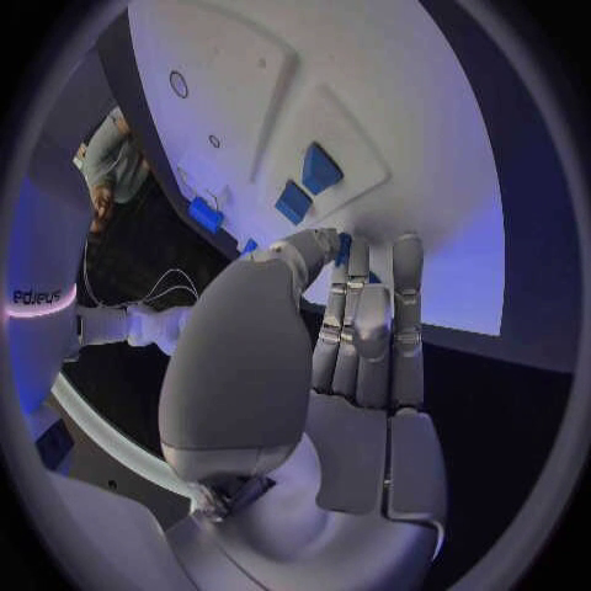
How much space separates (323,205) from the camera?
11.6 cm

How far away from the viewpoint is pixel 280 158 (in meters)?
0.101

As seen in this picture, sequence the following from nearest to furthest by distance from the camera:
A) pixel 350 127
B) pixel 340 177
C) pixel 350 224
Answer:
1. pixel 350 127
2. pixel 340 177
3. pixel 350 224

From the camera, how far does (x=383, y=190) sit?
8.4 cm

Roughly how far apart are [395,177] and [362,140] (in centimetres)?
2.6

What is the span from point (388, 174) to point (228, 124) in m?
0.111

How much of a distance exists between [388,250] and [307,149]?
0.087 m

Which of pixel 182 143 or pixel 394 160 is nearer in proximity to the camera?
pixel 394 160

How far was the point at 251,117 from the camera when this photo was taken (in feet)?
0.263

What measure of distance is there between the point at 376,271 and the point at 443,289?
0.215ft

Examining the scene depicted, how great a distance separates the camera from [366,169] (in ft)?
0.240

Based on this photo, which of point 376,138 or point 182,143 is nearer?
point 376,138

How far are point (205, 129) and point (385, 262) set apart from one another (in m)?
0.184

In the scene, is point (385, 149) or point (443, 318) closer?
point (385, 149)

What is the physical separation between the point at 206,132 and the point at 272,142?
0.071m

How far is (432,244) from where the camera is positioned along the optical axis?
3.46 inches

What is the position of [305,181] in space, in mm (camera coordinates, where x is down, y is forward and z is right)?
(-49, 82, 4)

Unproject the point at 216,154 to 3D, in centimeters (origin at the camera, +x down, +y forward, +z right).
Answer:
(-10.7, 12.6, -7.7)

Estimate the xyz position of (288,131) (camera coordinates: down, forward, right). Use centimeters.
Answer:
(-7.6, 7.9, -0.5)

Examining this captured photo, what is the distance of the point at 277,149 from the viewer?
9.6cm

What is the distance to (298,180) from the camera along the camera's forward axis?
0.107 m

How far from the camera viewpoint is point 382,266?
142mm

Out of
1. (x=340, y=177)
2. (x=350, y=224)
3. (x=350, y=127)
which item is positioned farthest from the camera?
(x=350, y=224)
